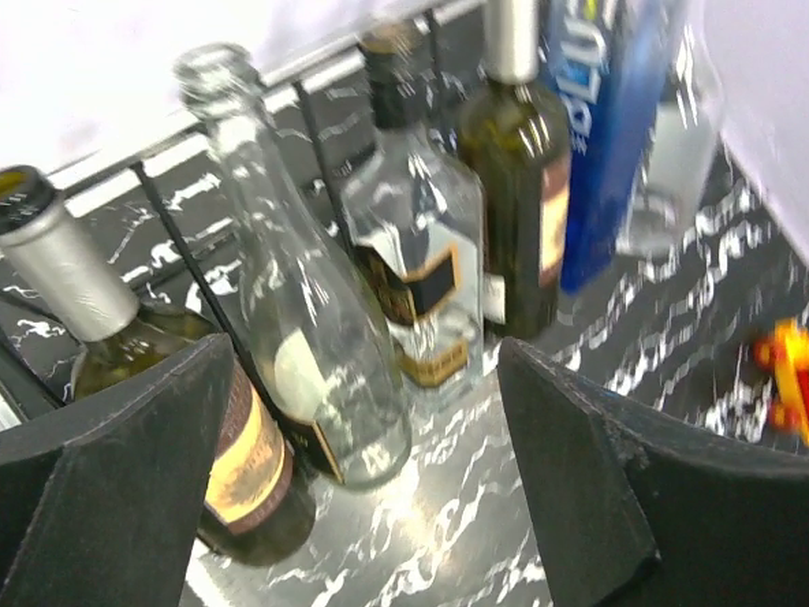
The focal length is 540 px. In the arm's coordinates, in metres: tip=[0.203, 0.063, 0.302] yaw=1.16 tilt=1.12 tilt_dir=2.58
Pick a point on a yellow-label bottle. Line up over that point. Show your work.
Yellow-label bottle: at (238, 460)
Going straight down, the gripper lands at: (279, 379)
Gap right in the picture ≈ -0.021 m
Gap up in the picture ≈ -0.042 m
Picture right, in the arm's axes = (cos(yaw), sin(yaw)) = (cos(1.16), sin(1.16)) = (0.399, 0.917)
Picture up, in the arm's axes = (-sin(yaw), cos(yaw)) = (-0.917, 0.399)
Move = gap right × picture right + gap up × picture up = -0.021 × (0.399, 0.917) + (-0.042) × (-0.917, 0.399) = (0.030, -0.036) m
Goal = tip + move = (0.203, 0.063) + (0.030, -0.036) = (0.233, 0.027) m
Distance to move = √(0.030² + (-0.036)²) = 0.047 m
Lined up before the move (within 0.02 m)? 0.047 ≥ 0.02, so no
